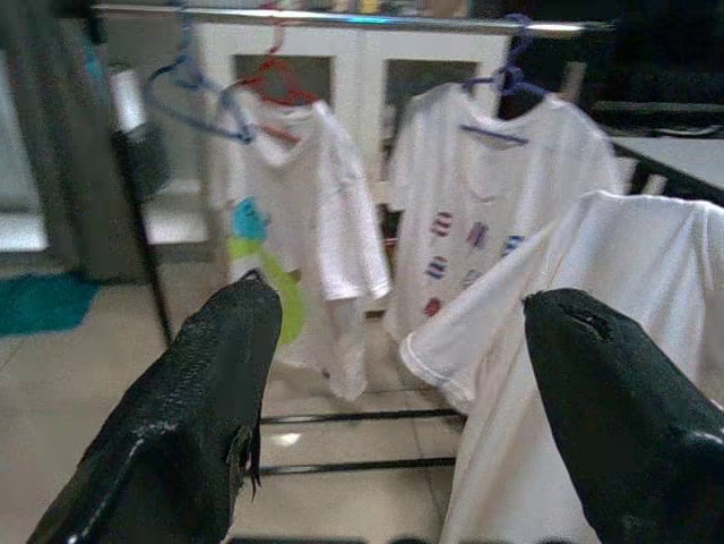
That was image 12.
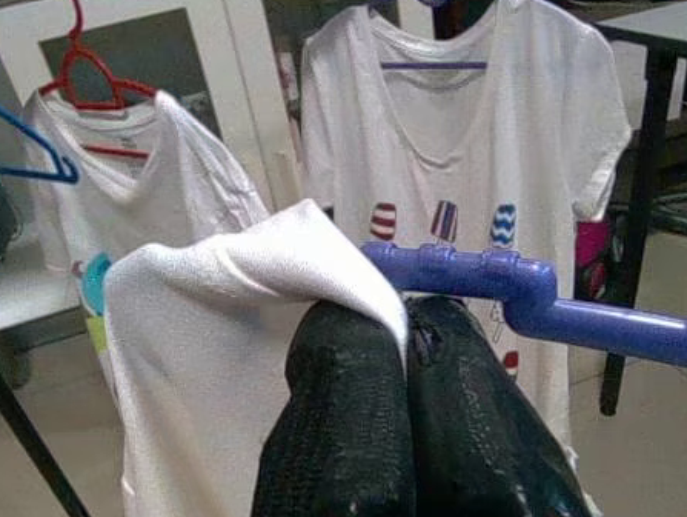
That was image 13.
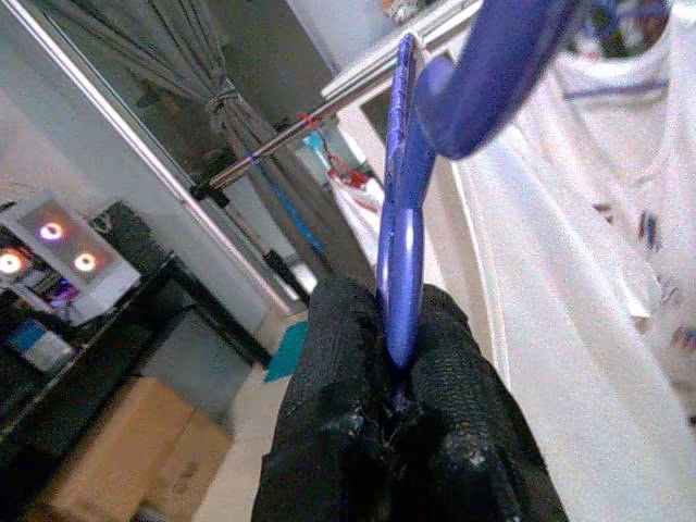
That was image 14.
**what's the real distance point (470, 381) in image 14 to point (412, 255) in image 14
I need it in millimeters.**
21 mm

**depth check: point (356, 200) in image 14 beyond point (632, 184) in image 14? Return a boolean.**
True

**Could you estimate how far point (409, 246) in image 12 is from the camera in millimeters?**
907 mm

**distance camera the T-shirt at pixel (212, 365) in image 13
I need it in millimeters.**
118 mm

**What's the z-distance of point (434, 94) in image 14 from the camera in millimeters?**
60 mm

